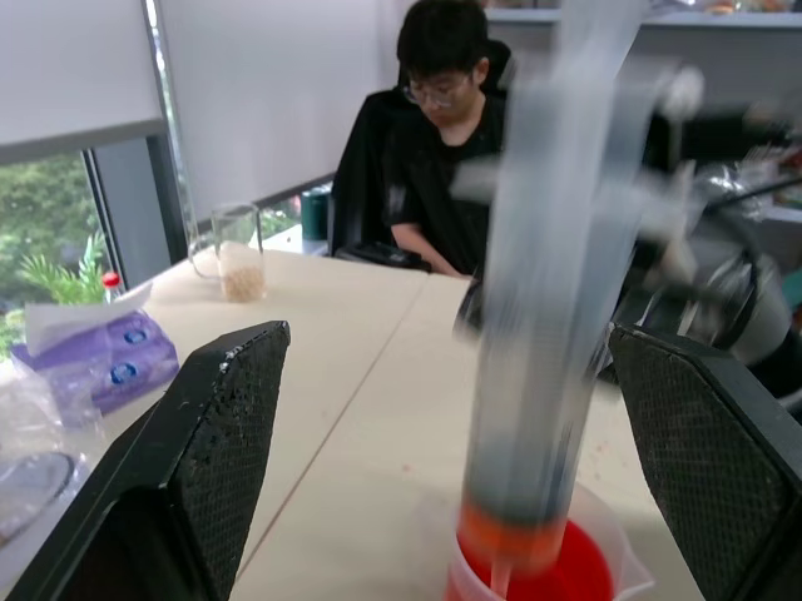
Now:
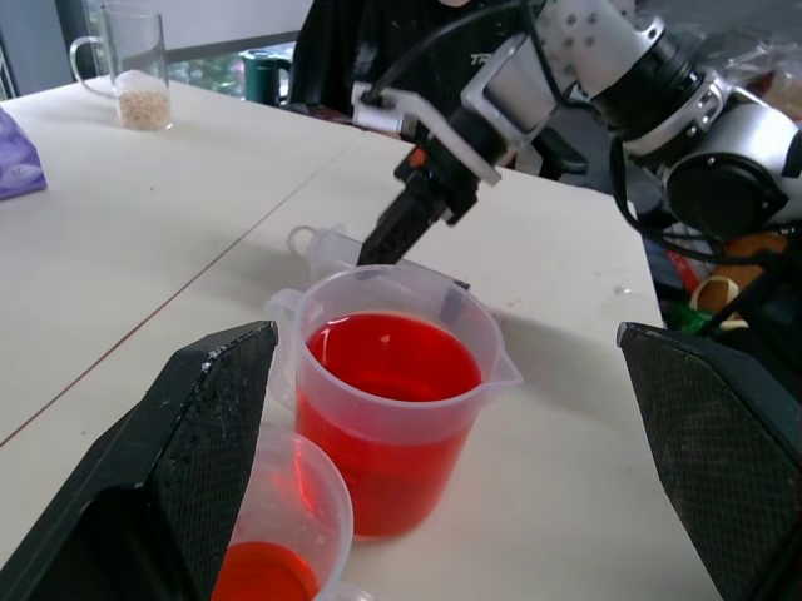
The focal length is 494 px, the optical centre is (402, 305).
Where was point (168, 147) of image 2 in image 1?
[268, 316]
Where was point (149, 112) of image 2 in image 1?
[249, 287]
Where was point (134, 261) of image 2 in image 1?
hidden
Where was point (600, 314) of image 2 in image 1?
hidden
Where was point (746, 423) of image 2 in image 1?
on the gripper
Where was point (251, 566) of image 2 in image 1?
out of view
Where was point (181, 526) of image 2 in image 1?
on the gripper
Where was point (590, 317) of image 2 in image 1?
hidden
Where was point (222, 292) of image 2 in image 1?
[345, 467]
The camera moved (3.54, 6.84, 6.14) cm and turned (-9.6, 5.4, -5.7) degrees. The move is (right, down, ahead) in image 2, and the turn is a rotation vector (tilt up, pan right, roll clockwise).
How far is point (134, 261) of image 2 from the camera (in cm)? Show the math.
Same point in image 1: hidden, so can't triangulate
Depth by eye ≈ 37.1 cm
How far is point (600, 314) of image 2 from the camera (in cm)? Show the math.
Same point in image 1: hidden, so can't triangulate
Depth by eye ≈ 42.3 cm
